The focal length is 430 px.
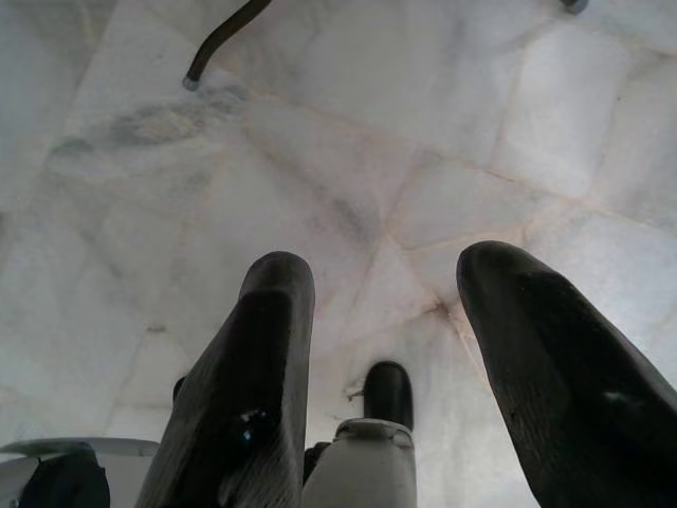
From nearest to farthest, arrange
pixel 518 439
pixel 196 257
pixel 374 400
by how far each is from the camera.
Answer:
pixel 518 439 < pixel 374 400 < pixel 196 257

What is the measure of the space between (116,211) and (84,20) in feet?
1.39

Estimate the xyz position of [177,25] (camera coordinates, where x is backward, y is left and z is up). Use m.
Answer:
(-0.777, 0.294, 0.411)

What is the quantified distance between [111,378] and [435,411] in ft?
1.72

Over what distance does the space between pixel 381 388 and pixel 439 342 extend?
0.357ft

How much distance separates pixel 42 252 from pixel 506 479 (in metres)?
0.84

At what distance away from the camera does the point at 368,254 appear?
66.0 centimetres

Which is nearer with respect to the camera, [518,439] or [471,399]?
[518,439]

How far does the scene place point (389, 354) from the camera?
64.0 centimetres

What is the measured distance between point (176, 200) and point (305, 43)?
1.119ft

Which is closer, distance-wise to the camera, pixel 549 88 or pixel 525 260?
pixel 525 260

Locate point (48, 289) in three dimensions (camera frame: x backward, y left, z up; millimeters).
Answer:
(-747, 508, -67)

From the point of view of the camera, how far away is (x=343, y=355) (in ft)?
2.13

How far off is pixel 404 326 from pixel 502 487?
257 mm

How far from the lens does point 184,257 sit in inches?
27.84

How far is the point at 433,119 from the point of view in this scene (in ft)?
2.19

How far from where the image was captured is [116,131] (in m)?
0.77

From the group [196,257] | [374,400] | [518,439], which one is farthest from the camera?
[196,257]

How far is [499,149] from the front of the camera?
645mm

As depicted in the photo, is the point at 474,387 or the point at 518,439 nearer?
the point at 518,439

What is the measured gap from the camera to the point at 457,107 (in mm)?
662

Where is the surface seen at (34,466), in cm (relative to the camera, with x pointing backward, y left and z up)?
(-29.7, 21.1, -14.9)

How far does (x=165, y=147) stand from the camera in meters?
0.74
